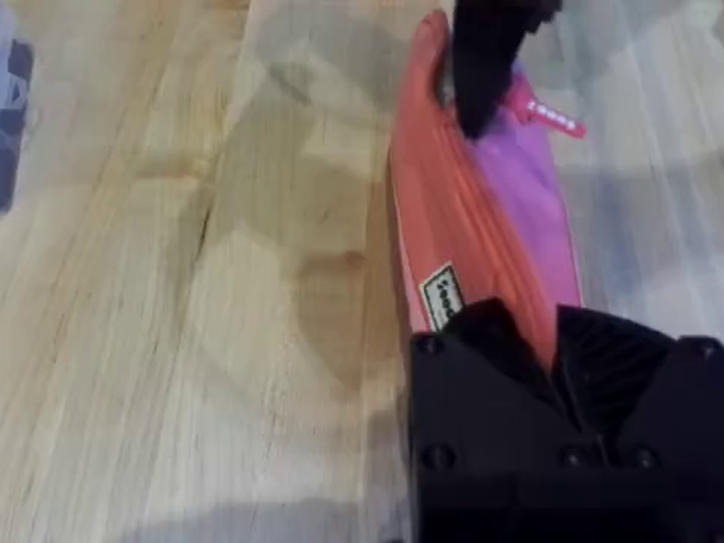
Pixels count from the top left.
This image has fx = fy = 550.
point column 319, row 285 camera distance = 302 mm.
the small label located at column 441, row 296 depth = 212 mm.
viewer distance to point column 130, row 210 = 322 mm.
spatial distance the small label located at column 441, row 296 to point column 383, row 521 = 111 mm.
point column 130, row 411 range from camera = 270 mm.
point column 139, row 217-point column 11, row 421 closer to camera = Point column 11, row 421.
